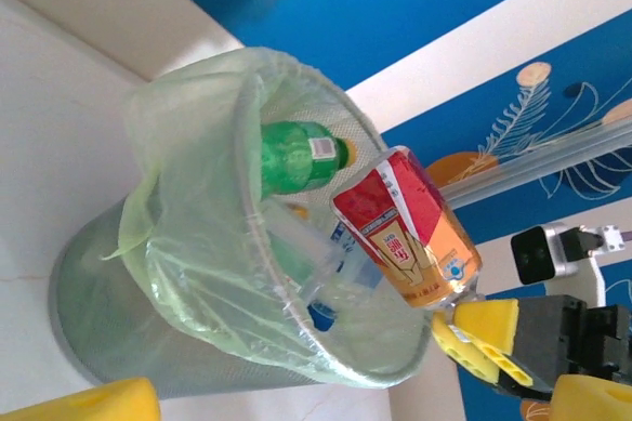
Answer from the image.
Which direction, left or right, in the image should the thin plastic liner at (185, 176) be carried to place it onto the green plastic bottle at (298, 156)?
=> right
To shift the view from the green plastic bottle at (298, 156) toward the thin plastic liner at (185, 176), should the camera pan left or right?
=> left
